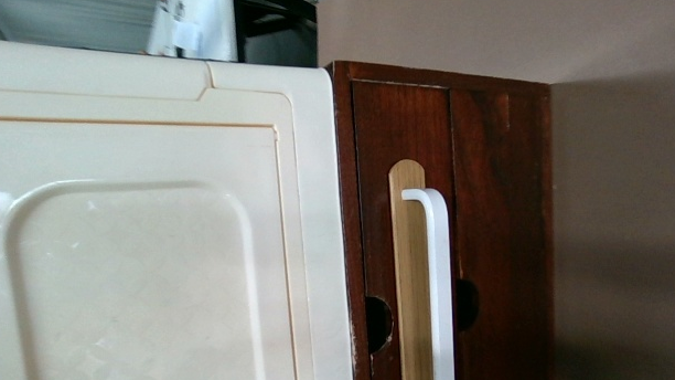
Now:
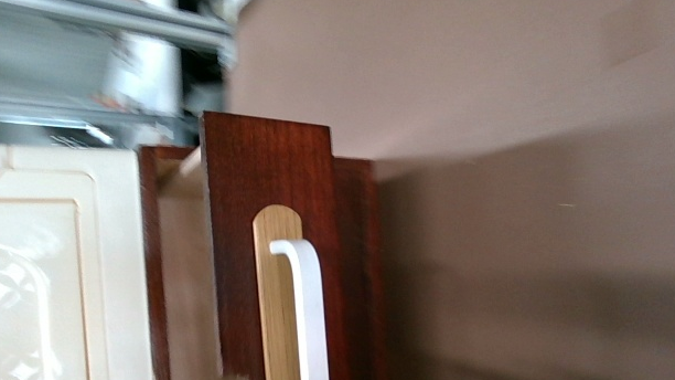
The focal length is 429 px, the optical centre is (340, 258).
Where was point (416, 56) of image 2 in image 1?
out of view
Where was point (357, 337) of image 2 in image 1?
[531, 283]
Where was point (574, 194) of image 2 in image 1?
out of view
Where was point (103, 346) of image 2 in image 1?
[303, 291]
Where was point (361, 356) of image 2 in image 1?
[534, 304]
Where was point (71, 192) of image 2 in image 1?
[269, 116]
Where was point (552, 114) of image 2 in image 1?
out of view
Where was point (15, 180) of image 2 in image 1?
[218, 101]
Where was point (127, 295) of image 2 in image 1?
[324, 235]
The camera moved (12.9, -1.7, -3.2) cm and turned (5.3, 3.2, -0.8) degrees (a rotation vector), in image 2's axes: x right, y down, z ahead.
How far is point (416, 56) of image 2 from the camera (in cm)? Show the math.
Same point in image 1: out of view, so can't triangulate
Depth by eye ~ 34.1 cm
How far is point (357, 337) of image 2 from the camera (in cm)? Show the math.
Same point in image 1: (531, 283)
Lens distortion: small
With the camera's turn undone = (531, 283) rotated by (-5.3, -3.2, 0.8) degrees = (504, 325)
Disparity in x = 504 - 357 = 147 px
Pixels from centre = 504 - 340 = 164 px
Depth = (focal length * move right - pixels from centre * move ahead) / disparity = (429 * 12.9 - 164 * (-3.2)) / 147 = (5534.1 - (-524.8)) / 147 = 6058.9 / 147 = 41.2 cm
